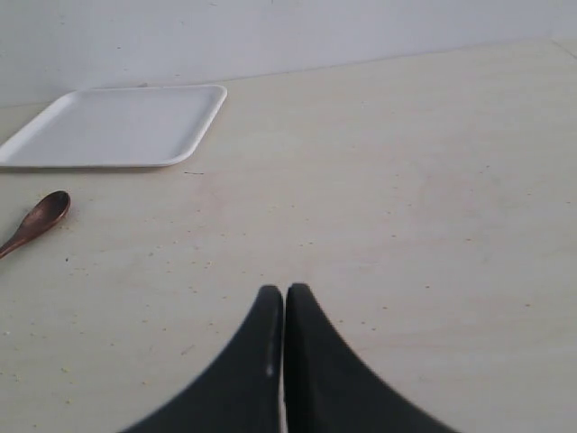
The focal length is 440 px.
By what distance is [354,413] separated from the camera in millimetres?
65

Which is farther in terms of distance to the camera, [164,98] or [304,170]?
[164,98]

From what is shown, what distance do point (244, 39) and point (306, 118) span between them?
176 mm

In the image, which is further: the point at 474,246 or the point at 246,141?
the point at 246,141

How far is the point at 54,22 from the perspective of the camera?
1.984 feet

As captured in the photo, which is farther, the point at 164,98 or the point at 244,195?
the point at 164,98

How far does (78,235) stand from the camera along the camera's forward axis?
16.21 inches

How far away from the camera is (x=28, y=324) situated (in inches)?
13.28

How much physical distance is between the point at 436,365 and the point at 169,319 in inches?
7.19

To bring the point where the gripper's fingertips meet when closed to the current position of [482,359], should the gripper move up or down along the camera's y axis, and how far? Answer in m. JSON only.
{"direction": "down", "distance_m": 0.063}

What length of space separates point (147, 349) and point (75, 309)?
0.258 feet

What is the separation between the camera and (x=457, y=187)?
0.40m

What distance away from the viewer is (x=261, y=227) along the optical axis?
1.267 ft

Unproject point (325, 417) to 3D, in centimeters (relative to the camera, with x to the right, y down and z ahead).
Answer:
(0.6, 3.2, 6.4)

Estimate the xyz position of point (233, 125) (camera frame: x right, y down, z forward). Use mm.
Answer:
(-64, -88, 541)

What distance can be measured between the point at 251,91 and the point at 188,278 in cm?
33.4

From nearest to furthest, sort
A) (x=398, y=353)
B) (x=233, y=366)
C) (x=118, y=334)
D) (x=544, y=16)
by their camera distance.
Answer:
(x=233, y=366)
(x=398, y=353)
(x=118, y=334)
(x=544, y=16)

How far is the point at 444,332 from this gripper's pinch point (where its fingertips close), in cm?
19.9

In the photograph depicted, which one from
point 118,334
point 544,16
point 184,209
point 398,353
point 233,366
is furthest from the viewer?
point 544,16

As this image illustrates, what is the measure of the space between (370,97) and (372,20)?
131 millimetres

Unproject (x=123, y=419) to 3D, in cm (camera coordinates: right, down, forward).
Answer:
(-9.7, 13.2, 26.8)

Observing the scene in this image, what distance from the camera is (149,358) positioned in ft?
0.98

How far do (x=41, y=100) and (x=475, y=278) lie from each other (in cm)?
65.4

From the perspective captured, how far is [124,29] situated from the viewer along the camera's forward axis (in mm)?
612

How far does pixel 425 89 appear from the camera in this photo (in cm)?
54.8

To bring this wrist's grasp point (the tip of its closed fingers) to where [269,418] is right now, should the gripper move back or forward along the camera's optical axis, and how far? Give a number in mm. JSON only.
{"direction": "back", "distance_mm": 55}

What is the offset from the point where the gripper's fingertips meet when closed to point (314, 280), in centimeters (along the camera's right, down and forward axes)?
(1.9, 2.8, 21.2)
